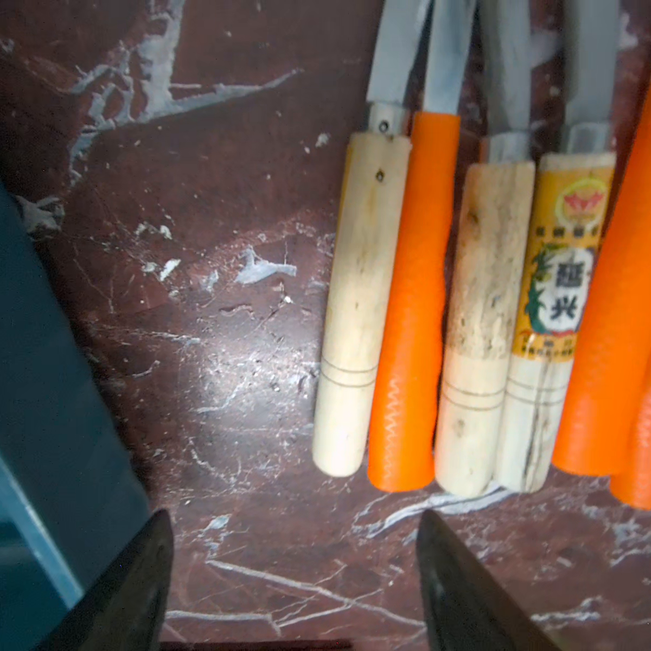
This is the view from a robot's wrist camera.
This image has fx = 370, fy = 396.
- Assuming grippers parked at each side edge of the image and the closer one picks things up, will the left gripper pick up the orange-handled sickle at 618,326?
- No.
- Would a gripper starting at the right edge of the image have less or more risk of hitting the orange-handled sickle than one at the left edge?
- More.
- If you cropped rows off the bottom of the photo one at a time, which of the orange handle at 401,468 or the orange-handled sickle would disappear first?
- The orange handle.
